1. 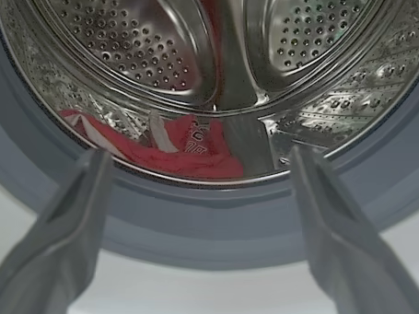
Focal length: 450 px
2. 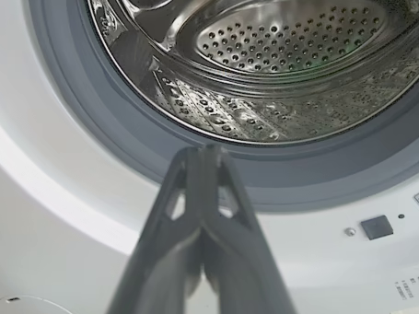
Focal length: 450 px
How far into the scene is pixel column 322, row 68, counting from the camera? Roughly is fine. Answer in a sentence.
The picture puts pixel column 322, row 68 at a depth of 30in.

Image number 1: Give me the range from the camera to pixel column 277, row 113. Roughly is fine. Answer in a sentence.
Looking through the camera, pixel column 277, row 113 is about 26in away.

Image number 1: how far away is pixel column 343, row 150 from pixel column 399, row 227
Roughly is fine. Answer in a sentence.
Pixel column 343, row 150 lies at a distance from pixel column 399, row 227 of about 3in.

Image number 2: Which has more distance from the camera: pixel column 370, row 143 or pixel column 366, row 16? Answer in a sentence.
Comparing how far pixel column 366, row 16 and pixel column 370, row 143 are from the camera, the farther is pixel column 366, row 16.

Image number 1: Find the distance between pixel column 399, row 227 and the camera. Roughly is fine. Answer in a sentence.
The camera is separated from pixel column 399, row 227 by 12in.

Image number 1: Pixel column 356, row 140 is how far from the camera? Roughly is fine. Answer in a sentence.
The camera sees pixel column 356, row 140 at a depth of 14in.

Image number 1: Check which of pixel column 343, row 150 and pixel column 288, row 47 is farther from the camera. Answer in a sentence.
Between pixel column 343, row 150 and pixel column 288, row 47, the greater distance from the camera belongs to pixel column 288, row 47.

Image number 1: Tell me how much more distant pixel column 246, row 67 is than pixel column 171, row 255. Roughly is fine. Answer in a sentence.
The depth offset of pixel column 246, row 67 relative to pixel column 171, row 255 is 13in.

